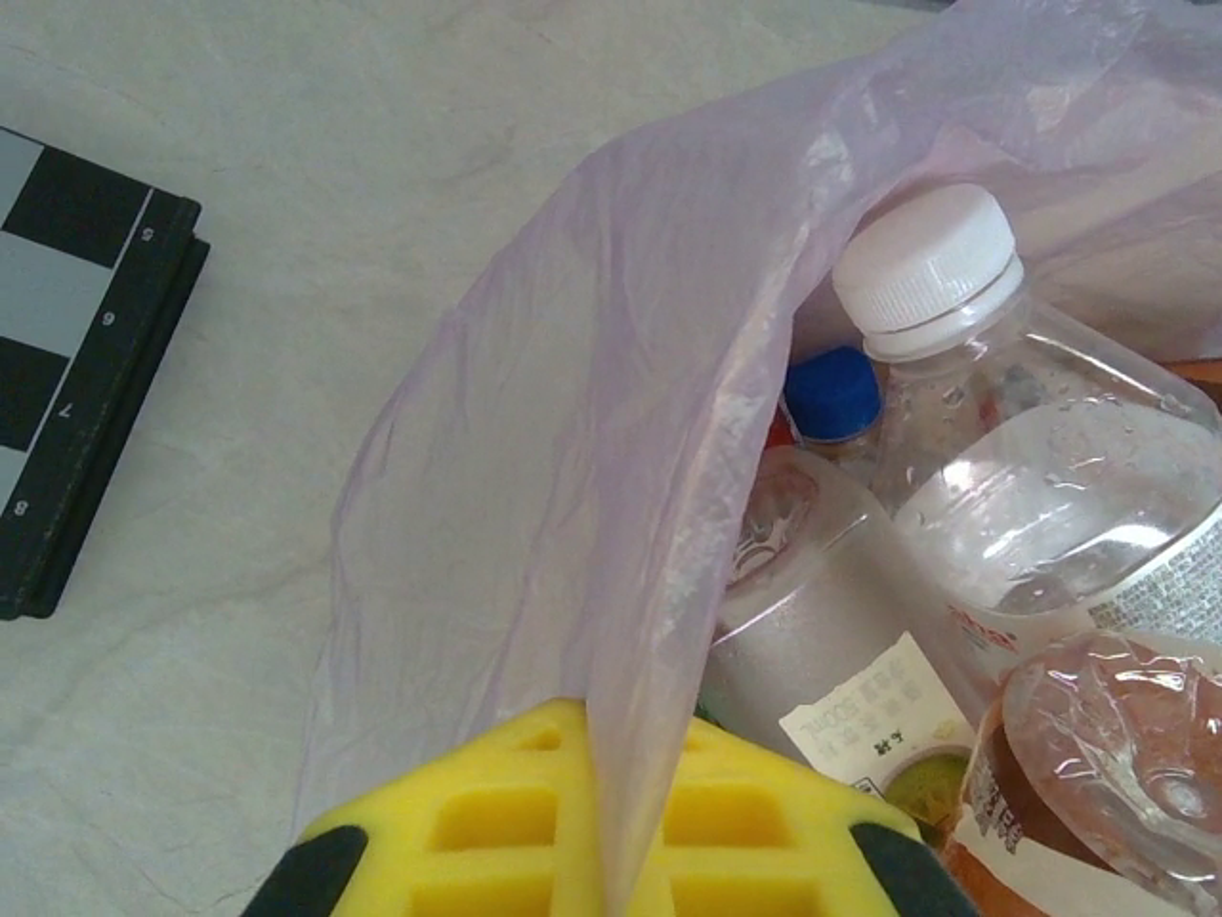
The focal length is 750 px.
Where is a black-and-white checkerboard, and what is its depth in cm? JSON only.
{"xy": [100, 247], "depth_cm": 29.9}
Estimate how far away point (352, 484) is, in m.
0.360
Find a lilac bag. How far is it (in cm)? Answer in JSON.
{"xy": [472, 621], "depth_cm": 33.0}
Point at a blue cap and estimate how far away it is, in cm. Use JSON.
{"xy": [833, 402], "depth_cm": 17.2}
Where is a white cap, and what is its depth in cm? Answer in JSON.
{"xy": [940, 249], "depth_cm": 13.5}
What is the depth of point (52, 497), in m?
0.279
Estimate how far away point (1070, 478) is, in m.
0.146
